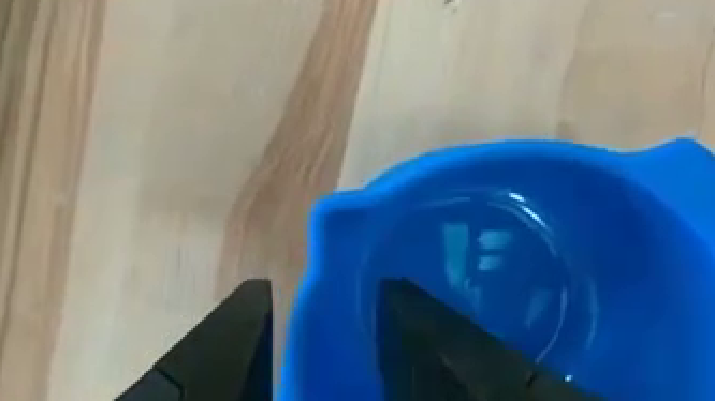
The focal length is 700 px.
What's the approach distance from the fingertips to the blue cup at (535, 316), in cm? 3.4
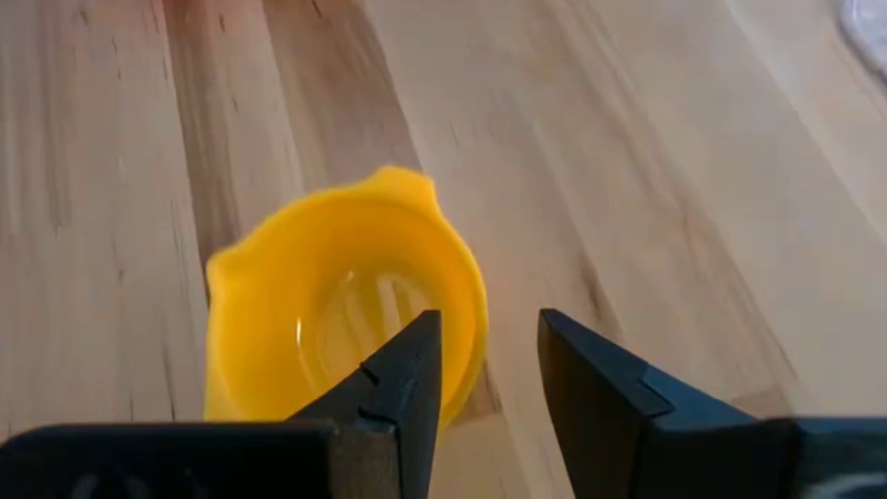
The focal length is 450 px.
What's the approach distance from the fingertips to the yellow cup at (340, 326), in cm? 3.5
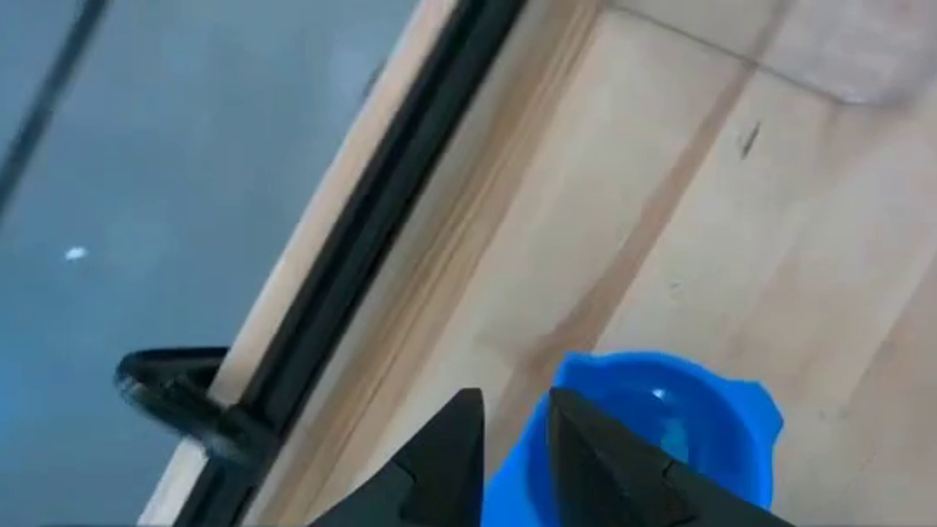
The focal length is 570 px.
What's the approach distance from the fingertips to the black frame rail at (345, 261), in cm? 12.9
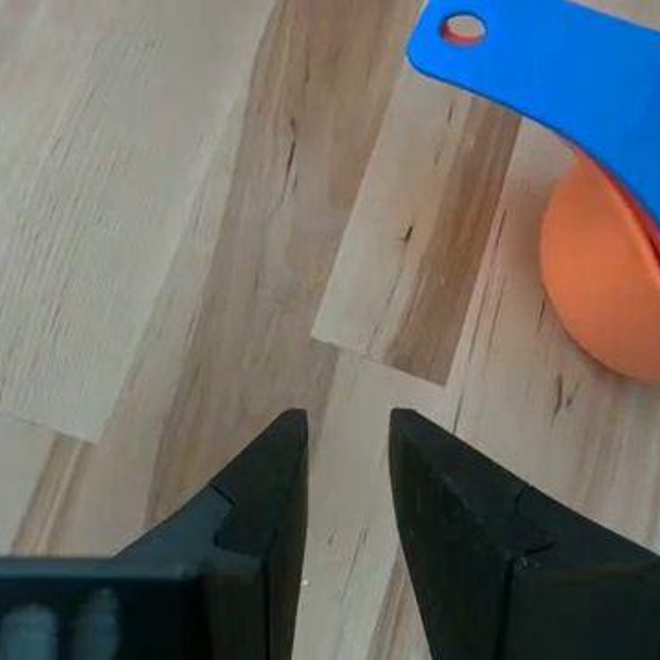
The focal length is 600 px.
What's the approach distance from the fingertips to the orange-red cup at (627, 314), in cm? 4.9
